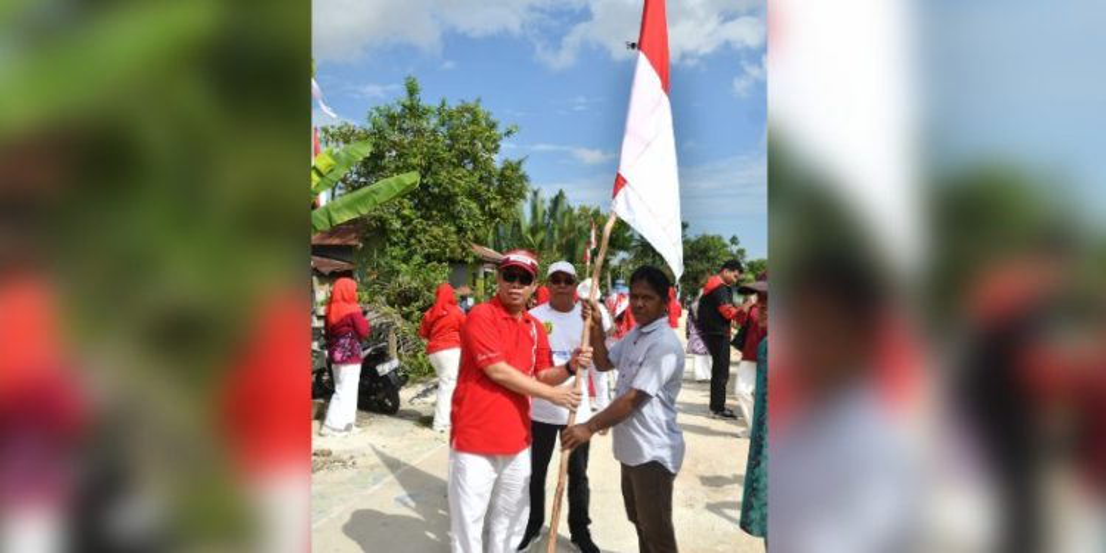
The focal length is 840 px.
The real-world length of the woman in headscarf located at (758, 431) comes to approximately 134 centimeters.
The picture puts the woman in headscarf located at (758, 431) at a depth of 442 centimeters.
